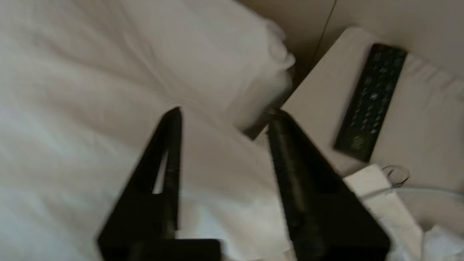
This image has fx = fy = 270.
### If you measured the black remote with a tape, what would you get along its longest side? Answer in a sentence.
It measures roughly 184 mm.

### Am I right that the black remote is wider than 100 mm? Return a boolean.
False

### what is distance between the black remote and the white pillow
Answer in a sentence.
It's about 260 mm.

### Tell me how far into the scene the white pillow sits, measured from the camera. Answer in a sentence.
I'd estimate 381 mm.

